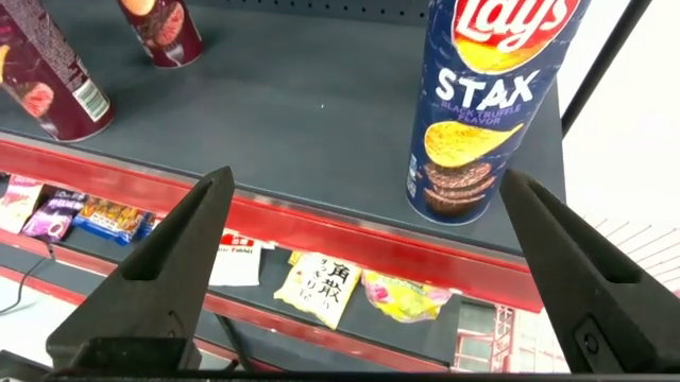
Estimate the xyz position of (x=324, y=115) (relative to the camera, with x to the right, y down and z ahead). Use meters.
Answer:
(-0.012, -0.074, 0.343)

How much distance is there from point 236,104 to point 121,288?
12.36 inches

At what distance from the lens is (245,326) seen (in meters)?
0.995

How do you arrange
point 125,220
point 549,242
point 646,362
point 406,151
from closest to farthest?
point 646,362, point 549,242, point 406,151, point 125,220

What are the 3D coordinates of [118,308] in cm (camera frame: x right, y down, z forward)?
(-4.3, 2.4, 6.9)

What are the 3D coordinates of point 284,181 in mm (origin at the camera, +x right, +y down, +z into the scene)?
(-44, -7, 292)

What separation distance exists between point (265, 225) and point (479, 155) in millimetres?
176

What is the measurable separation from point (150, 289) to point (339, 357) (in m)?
0.956

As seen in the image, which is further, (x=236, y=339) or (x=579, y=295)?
(x=236, y=339)

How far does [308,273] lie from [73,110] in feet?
1.461

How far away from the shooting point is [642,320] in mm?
65

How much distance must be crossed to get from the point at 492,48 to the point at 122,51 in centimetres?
47.1

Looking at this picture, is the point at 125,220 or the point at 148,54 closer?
the point at 148,54

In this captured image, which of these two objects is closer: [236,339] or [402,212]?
[402,212]

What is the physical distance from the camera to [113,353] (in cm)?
6.0

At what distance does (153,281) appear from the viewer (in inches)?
2.99

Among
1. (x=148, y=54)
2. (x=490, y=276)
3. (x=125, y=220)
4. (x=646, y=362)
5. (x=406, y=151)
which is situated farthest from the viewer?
(x=125, y=220)

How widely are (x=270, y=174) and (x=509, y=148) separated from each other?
18.5 centimetres

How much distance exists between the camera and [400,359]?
595 mm

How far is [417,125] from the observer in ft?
0.709

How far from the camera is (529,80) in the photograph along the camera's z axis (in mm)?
154

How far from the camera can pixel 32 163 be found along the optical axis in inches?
13.92

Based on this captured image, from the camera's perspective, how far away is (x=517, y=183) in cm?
11.2
